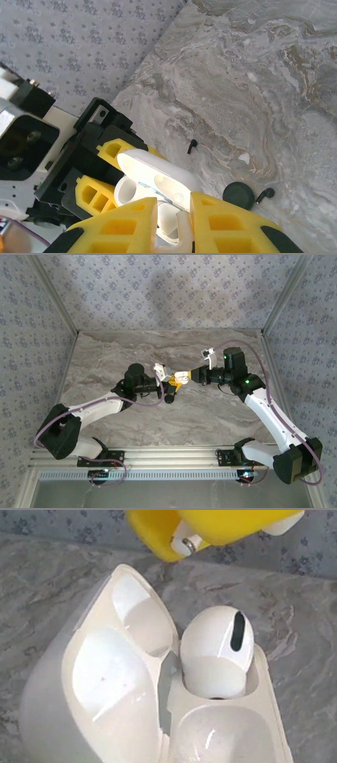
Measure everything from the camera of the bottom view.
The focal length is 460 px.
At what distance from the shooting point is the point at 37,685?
6.2cm

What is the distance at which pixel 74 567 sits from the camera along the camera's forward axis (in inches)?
24.44

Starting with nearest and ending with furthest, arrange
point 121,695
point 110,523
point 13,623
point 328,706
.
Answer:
point 121,695
point 328,706
point 13,623
point 110,523

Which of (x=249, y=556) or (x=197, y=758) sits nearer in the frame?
(x=197, y=758)

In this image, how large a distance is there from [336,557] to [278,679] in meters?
0.25

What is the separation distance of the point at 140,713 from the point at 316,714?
0.38m

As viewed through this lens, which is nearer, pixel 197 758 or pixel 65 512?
pixel 197 758

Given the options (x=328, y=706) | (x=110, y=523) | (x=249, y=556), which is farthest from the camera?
(x=110, y=523)

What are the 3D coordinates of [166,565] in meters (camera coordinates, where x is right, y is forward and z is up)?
(-0.003, 0.621, 0.096)

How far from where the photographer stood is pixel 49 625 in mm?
519

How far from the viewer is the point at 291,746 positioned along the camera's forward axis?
38.2 centimetres

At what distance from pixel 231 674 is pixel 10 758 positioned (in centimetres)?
34.4

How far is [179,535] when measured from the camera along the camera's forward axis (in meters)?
0.07

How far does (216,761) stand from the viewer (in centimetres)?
6.7

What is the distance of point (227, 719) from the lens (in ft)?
0.23

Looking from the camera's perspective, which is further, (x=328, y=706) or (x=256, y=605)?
(x=256, y=605)

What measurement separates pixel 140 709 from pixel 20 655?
43.4 cm

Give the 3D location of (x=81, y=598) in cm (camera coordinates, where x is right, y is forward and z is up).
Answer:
(-10.4, 56.2, 4.6)

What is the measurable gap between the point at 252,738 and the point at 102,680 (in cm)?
2.4

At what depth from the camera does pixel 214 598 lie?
558 mm

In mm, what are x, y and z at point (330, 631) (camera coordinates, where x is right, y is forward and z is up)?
(183, 508, 6)

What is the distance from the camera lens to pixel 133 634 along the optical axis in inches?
3.08

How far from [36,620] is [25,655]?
61 millimetres
